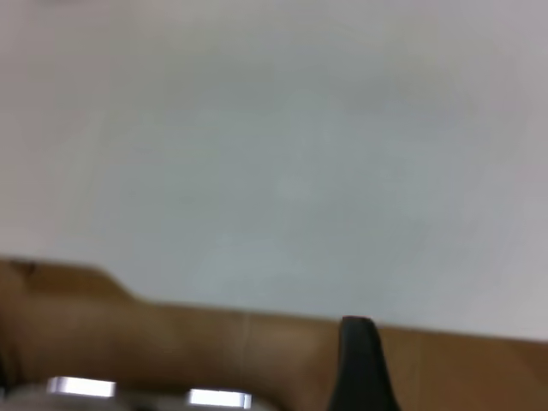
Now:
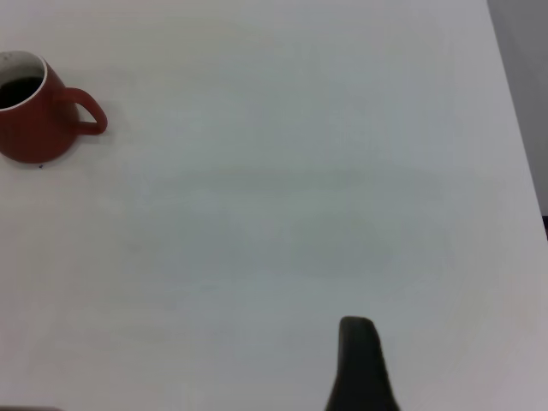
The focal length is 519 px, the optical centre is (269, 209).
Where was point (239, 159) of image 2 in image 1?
[293, 15]
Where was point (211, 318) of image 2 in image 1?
[255, 194]
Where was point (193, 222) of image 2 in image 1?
[239, 87]
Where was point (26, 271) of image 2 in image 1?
[67, 129]
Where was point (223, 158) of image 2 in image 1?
[275, 13]
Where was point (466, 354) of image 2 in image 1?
[513, 249]
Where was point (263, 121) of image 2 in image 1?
out of view
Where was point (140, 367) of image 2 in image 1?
[184, 236]
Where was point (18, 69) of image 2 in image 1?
out of view
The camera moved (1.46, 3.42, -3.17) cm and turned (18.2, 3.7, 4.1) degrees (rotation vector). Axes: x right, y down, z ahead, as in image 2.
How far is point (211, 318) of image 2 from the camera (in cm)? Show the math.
In image 1: (255, 194)
Lens distortion: small
With the camera's turn undone = (255, 194) rotated by (-18.2, -3.7, -4.1) degrees = (225, 366)
Parallax in y = 366 - 318 = 48 px
Pixels from centre = 366 - 209 = 157 px
Depth = (focal length * move down - pixels from centre * move ahead) / parallax = (519 * 3.42 - 157 * (-3.17)) / 48 = (1774.98 - (-497.69)) / 48 = 2272.67 / 48 = 47.3 cm
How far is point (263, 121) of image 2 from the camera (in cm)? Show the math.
In image 1: out of view, so can't triangulate
Estimated depth ~ 59.6 cm
